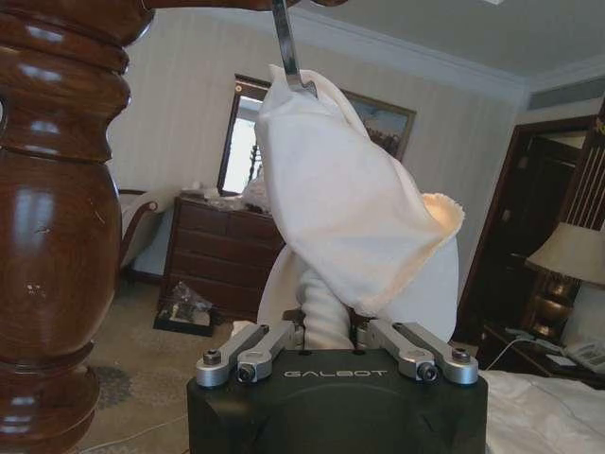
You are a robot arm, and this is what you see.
In camera coordinates, the reddish-brown wooden post near <57, 218> has a depth of 0.21 metres.
Comparing pixel <40, 315> with pixel <247, 71>, the nearer to the camera is pixel <40, 315>.
The range from the camera to pixel <102, 115> is 0.22 metres.
Of the two, pixel <477, 235> and pixel <170, 157>, the one nearest the camera is pixel <170, 157>.
The direct distance between pixel <40, 315> and the reddish-brown wooden post near <57, 218> works out to 0.06 metres.
Of the two, pixel <39, 395> and pixel <472, 183>, the one nearest the camera is pixel <39, 395>.
